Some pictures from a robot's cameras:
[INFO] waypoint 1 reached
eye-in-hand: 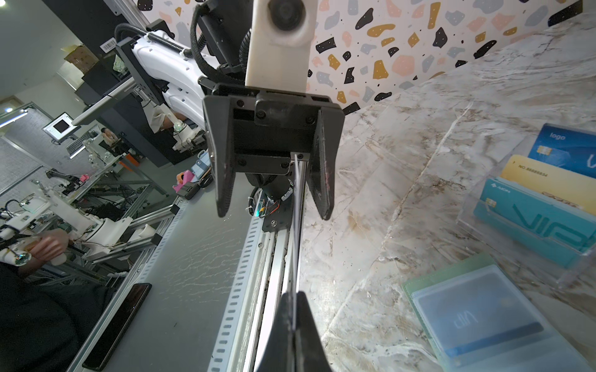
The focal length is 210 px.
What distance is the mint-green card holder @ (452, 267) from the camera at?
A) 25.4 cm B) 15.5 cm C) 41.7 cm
A

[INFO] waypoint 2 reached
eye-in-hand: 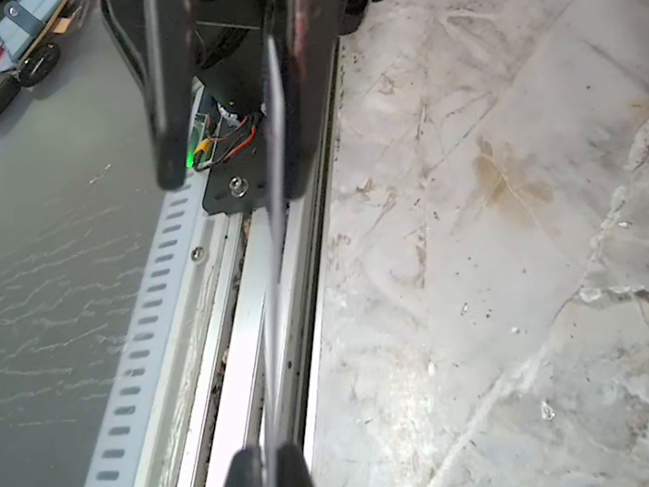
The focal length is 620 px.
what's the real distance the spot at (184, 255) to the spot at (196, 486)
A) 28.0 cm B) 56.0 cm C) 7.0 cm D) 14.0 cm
D

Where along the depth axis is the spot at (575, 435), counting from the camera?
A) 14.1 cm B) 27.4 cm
B

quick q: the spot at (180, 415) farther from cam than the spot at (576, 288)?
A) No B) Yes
B

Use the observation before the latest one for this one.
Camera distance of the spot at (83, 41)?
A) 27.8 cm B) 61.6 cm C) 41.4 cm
B

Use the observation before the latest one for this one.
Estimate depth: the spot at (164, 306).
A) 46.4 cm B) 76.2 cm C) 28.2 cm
A

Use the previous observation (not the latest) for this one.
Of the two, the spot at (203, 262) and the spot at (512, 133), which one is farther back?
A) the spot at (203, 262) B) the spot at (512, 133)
A

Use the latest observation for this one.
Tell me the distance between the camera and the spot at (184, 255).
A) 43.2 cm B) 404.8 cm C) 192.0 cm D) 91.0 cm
A

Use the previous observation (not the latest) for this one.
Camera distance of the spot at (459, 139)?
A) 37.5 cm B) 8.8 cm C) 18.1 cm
A

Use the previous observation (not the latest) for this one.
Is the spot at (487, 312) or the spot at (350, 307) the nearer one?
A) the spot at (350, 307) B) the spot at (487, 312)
B

